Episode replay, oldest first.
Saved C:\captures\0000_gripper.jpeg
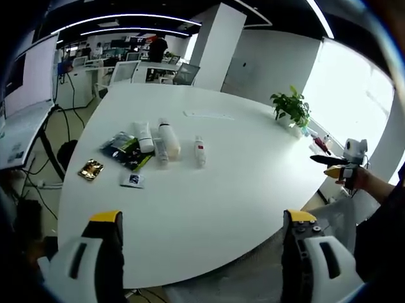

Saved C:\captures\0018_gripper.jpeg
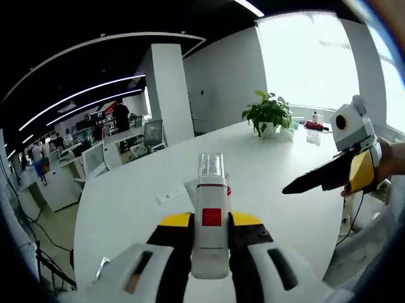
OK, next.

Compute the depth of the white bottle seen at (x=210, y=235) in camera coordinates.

3.3 in

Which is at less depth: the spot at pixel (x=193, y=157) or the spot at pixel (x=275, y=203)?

the spot at pixel (x=275, y=203)

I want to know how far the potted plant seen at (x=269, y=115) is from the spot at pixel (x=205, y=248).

37.2 in

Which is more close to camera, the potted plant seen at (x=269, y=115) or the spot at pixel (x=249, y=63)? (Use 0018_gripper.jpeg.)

the potted plant seen at (x=269, y=115)

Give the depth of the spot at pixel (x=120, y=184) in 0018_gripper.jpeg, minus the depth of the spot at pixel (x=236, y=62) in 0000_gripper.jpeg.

-99.0 in

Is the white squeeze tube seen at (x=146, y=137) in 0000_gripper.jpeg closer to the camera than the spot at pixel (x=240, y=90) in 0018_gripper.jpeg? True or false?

true

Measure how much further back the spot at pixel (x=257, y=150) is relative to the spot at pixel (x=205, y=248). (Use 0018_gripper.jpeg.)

27.4 in

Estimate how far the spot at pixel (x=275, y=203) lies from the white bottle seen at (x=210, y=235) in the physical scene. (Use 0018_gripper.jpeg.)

15.5 in

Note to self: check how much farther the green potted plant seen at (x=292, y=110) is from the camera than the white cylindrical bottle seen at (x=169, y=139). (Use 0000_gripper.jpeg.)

19.3 in

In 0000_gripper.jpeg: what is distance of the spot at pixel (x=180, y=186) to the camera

12.3 in

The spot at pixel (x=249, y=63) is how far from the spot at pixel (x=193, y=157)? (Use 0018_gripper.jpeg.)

93.5 in

